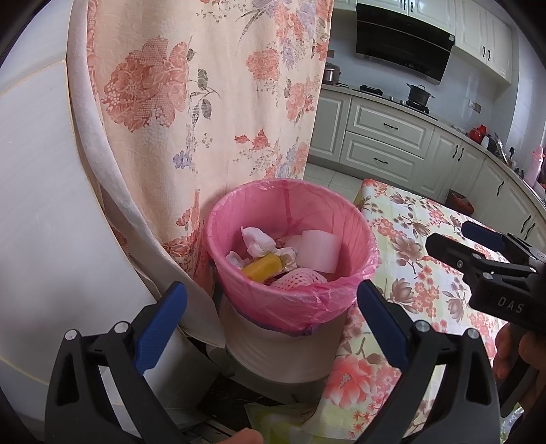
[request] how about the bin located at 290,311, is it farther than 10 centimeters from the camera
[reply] yes
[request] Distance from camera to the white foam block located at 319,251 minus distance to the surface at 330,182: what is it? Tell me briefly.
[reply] -138.5 centimeters.
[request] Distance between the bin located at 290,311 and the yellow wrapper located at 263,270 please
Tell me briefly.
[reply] Just about 13.6 centimeters.
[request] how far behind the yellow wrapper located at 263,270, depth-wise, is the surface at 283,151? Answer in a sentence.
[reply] The surface at 283,151 sits 19.5 centimeters further back.
